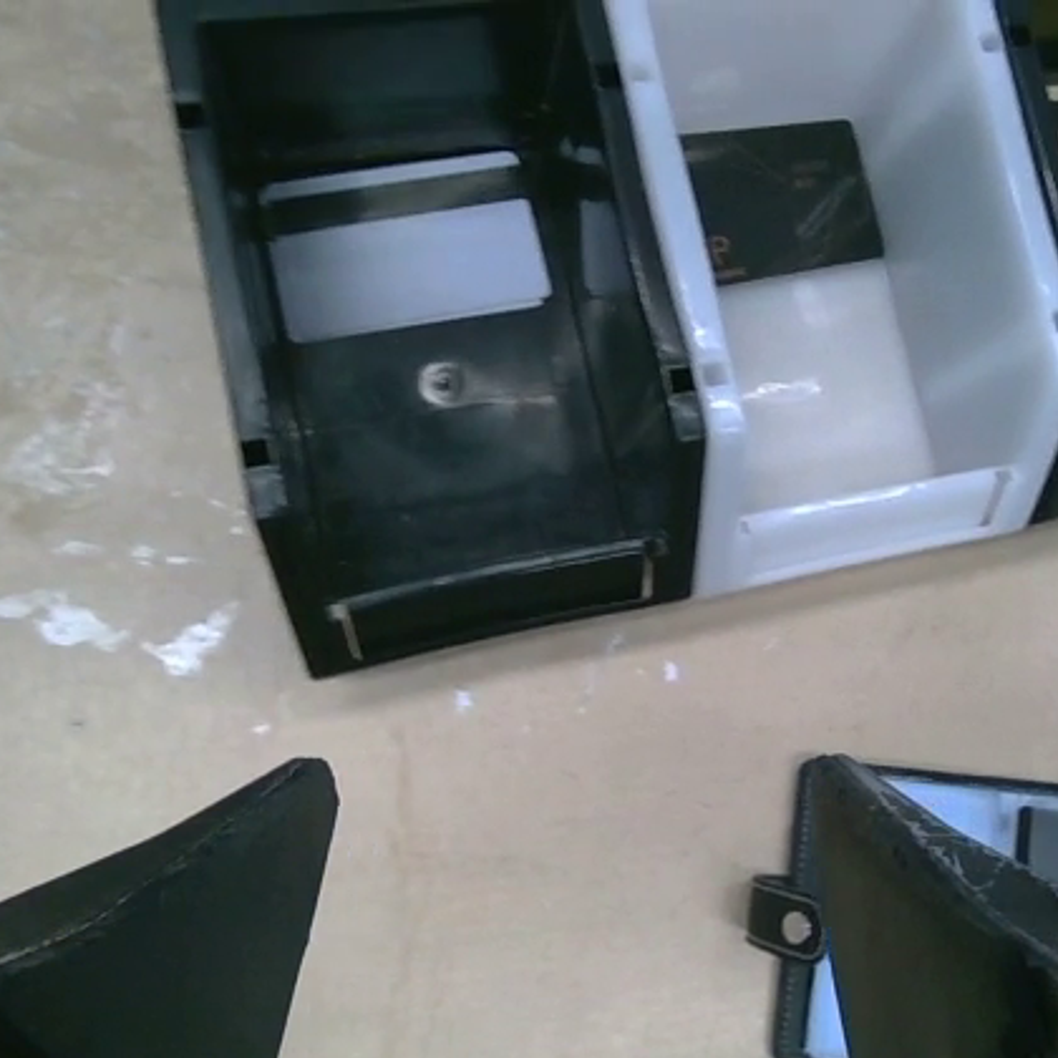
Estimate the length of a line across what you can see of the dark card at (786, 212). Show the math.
Physical size ≈ 5.5 cm
Edges: (770, 126), (798, 272)
Size in the image = √((798 - 770)² + (272 - 126)²) = 149 px
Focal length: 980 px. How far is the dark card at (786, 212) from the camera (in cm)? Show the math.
Depth = focal length · physical size / size in the image = 980 · 5.5 / 149 = 36.2 cm
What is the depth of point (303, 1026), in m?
0.31
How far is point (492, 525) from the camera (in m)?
0.33
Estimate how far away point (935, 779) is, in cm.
35.0
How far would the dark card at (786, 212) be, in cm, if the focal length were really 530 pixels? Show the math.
Depth = focal length · physical size / size in the image = 530 · 5.5 / 149 = 19.6 cm
